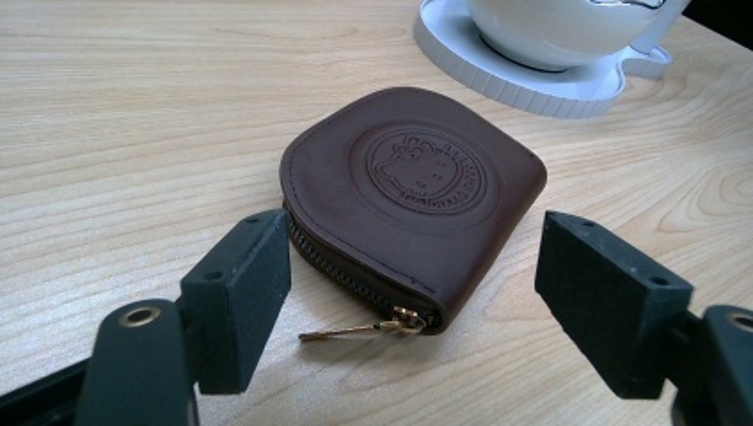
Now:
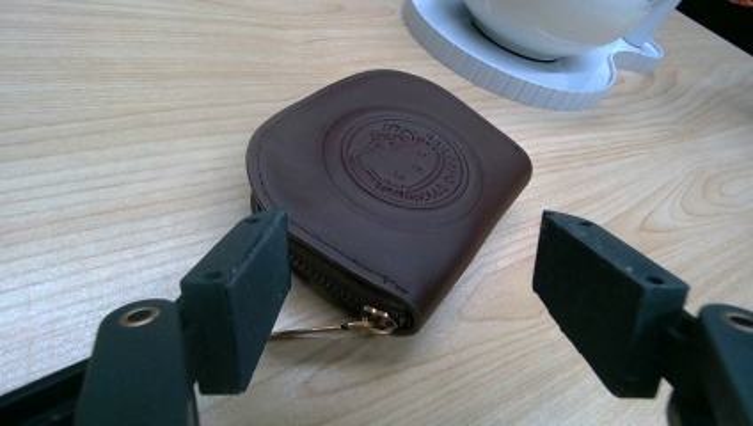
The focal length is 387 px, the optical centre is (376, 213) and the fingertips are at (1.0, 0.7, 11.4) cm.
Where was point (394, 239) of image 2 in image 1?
[419, 243]
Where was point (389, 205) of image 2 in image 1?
[413, 211]
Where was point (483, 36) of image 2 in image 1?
[493, 51]
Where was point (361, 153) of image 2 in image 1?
[384, 165]
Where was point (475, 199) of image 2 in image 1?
[493, 205]
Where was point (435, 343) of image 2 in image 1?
[462, 342]
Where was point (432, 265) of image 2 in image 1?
[456, 266]
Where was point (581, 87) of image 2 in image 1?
[591, 95]
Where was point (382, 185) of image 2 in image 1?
[406, 194]
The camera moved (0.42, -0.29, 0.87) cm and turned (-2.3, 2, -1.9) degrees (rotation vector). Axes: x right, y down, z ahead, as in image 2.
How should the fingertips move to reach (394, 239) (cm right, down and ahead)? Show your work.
Same point in image 1: (419, 243)
Lens distortion: small
Corrected for the turn = (419, 243) rotated by (2.3, -2, 1.9) degrees = (405, 229)
Shift in x = 405 - 394 = 11 px
Pixels from centre = 405 - 376 = 29 px
Depth = (focal length · move right - pixels from centre · move ahead) / shift = (387 · 0.42 - 29 · 0.87) / 11 = (162.54 - 25.23) / 11 = 137.31 / 11 = 12.5 cm
Right of the camera = (x - centre x) · depth / focal length = (394 - 376) · 12.5 / 387 = 0.6 cm
Down from the camera = (y - centre y) · depth / focal length = (239 - 213) · 12.5 / 387 = 0.8 cm
Offset = (right, down, depth) - fingertips = (0.6, 0.8, 12.5) - (1.0, 0.7, 11.4) = (-0.4, 0.1, 1.1) cm
Between the fingers? maybe
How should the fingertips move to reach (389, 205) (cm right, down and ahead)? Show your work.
Same point in image 1: (413, 211)
Lens distortion: small
Corrected for the turn = (413, 211) rotated by (2.3, -2, 1.9) degrees = (400, 196)
Shift in x = 400 - 389 = 11 px
Pixels from centre = 400 - 376 = 24 px
Depth = (focal length · move right - pixels from centre · move ahead) / shift = (387 · 0.42 - 24 · 0.87) / 11 = (162.54 - 20.88) / 11 = 141.66 / 11 = 12.9 cm
Right of the camera = (x - centre x) · depth / focal length = (389 - 376) · 12.9 / 387 = 0.4 cm
Down from the camera = (y - centre y) · depth / focal length = (205 - 213) · 12.9 / 387 = -0.3 cm
Offset = (right, down, depth) - fingertips = (0.4, -0.3, 12.9) - (1.0, 0.7, 11.4) = (-0.6, -1.0, 1.5) cm
Between the fingers? no
